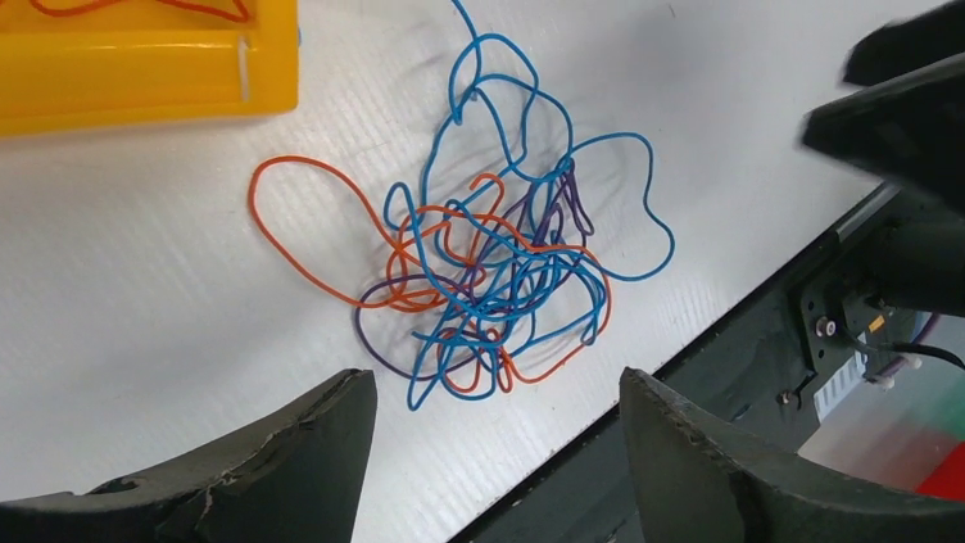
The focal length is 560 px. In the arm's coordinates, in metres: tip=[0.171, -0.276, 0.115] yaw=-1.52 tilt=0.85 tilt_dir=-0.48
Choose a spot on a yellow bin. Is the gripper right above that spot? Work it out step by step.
Yellow bin: at (117, 77)
Spot straight below the gripper: (382, 323)
Error right in the image ≈ -0.081 m
Error up in the image ≈ 0.078 m
Image right, in the arm's axes = (cos(yaw), sin(yaw)) = (cos(-1.52), sin(-1.52)) = (0.051, -0.999)
Image up, in the arm's axes = (-sin(yaw), cos(yaw)) = (0.999, 0.051)
Move = error right × image right + error up × image up = -0.081 × (0.051, -0.999) + 0.078 × (0.999, 0.051) = (0.074, 0.085) m
Target = tip + move = (0.171, -0.276) + (0.074, 0.085) = (0.245, -0.191) m
Distance to move = √(0.074² + 0.085²) = 0.113 m
Lined up (within 0.02 m)? 0.113 ≥ 0.02, so no
